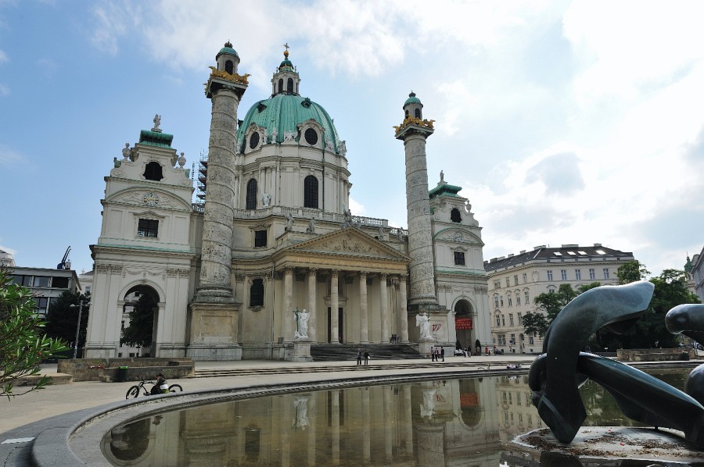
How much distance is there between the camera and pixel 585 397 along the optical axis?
1492 centimetres

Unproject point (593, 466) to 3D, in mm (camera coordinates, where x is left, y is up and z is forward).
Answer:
(-3392, -3282, 6578)

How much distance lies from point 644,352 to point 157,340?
3515 centimetres

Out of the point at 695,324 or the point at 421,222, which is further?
the point at 421,222

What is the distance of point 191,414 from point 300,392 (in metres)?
5.60

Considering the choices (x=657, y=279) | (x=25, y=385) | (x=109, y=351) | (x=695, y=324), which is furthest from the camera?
(x=657, y=279)

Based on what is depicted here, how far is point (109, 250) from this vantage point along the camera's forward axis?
115 feet

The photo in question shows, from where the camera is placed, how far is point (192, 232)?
3922cm

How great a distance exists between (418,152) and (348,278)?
46.6 ft

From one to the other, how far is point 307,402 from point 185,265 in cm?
2663

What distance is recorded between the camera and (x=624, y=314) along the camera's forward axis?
7727 mm

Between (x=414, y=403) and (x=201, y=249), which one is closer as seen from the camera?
(x=414, y=403)

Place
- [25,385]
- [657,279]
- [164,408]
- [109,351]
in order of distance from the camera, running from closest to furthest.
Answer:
[164,408] < [25,385] < [109,351] < [657,279]

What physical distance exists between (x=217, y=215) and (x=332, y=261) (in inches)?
398

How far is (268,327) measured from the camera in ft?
130

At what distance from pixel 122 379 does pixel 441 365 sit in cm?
1871

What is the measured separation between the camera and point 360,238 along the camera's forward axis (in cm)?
4106

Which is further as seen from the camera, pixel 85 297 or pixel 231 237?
pixel 85 297

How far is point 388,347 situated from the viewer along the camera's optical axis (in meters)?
38.8

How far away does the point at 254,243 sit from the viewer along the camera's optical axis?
42938mm

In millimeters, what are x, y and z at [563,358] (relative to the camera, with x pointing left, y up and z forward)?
(-3584, -2113, 7926)

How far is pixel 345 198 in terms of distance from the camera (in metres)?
51.8

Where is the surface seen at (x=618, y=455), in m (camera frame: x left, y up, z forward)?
(-4.06, -3.39, 7.14)
